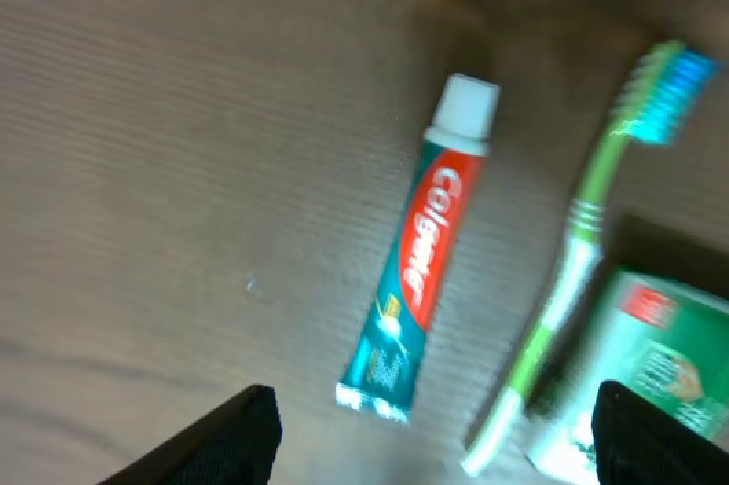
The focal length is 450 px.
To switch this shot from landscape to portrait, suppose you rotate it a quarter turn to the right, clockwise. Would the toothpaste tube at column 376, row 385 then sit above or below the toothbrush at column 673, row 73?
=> above
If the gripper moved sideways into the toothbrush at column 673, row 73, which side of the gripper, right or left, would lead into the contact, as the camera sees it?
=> right
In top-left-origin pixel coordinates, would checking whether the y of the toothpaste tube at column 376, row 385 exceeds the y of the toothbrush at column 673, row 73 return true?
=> yes
